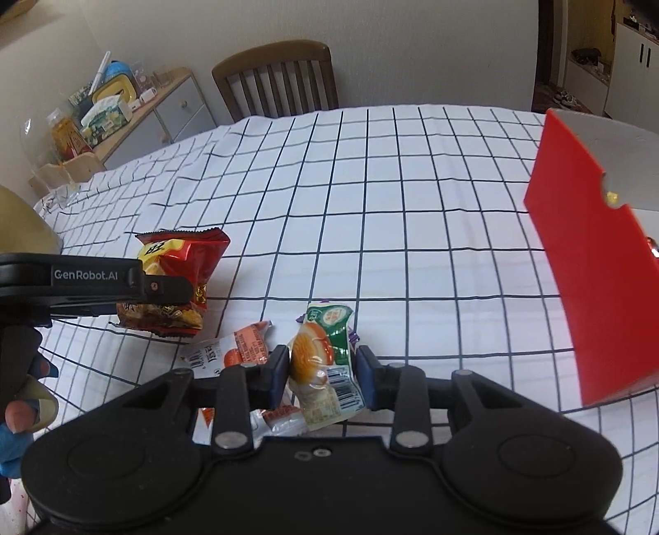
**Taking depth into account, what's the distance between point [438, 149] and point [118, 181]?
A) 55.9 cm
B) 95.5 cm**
A

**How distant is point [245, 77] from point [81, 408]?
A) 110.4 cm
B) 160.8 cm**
A

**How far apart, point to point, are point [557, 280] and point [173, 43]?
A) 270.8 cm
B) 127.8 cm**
B

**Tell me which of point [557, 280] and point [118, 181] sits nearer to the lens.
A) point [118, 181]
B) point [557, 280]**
B

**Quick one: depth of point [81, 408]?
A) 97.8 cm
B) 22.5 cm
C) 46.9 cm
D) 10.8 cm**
B

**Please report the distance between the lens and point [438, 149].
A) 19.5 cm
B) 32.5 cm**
B

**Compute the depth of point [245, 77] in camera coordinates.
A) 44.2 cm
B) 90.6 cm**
B

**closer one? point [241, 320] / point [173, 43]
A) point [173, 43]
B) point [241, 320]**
B

